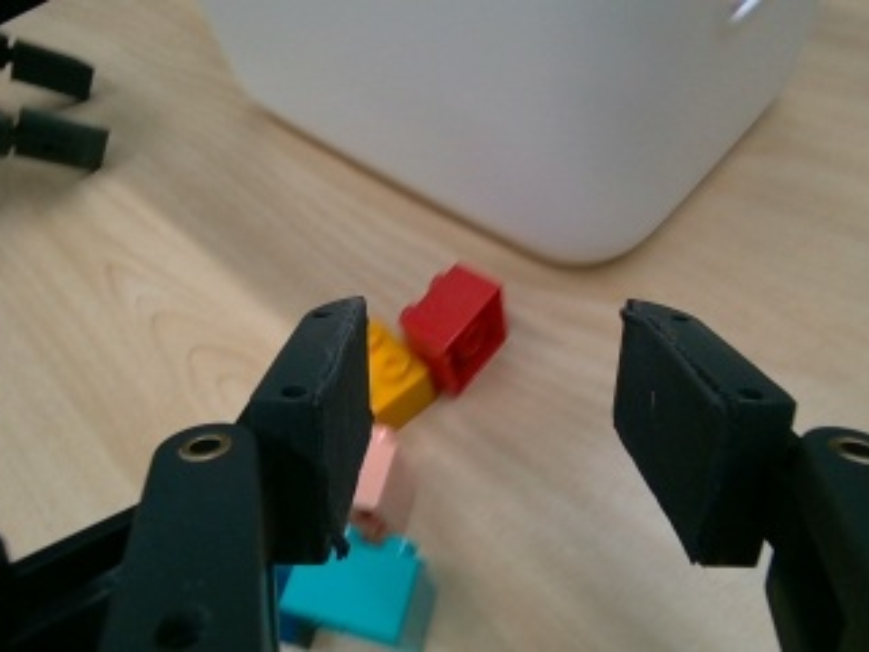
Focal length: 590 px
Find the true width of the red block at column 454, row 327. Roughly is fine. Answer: 3 centimetres.
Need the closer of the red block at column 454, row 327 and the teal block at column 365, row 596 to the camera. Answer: The teal block.
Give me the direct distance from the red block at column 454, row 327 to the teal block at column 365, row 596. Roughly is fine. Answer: 8 centimetres.
